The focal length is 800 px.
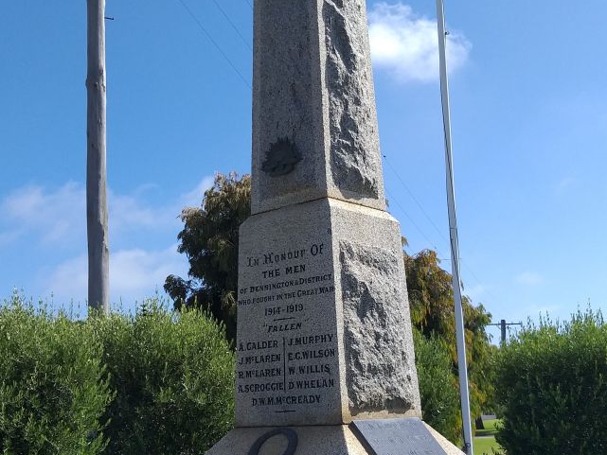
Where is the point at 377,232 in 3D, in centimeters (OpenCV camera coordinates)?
(49, 3, 536)

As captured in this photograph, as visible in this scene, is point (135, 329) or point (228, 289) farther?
point (228, 289)

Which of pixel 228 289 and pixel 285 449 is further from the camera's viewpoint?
pixel 228 289

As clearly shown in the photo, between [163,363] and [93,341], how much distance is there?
2.92 feet

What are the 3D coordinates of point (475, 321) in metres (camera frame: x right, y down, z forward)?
(5.58, 3.04, 25.97)

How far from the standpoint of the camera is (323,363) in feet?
15.7

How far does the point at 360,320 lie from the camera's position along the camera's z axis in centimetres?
497

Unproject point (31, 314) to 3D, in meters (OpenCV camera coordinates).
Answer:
(-2.85, 0.91, 8.40)

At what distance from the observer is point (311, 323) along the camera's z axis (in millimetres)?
4896

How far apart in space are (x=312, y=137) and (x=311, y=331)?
1280 mm

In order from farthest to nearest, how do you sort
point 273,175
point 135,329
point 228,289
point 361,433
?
point 228,289
point 135,329
point 273,175
point 361,433

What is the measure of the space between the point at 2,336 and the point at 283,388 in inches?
147

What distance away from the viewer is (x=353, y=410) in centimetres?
475

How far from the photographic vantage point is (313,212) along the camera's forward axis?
5.08 m

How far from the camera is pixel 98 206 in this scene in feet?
36.9

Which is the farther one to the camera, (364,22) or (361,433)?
(364,22)

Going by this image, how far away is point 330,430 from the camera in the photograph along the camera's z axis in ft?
15.2

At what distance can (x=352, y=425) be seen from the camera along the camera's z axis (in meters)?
4.63

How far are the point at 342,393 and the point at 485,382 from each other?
19.0 metres

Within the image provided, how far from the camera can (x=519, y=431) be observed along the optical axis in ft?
32.5

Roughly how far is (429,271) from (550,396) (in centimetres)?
1321

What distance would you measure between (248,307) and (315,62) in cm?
169

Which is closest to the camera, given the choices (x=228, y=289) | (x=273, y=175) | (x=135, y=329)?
(x=273, y=175)
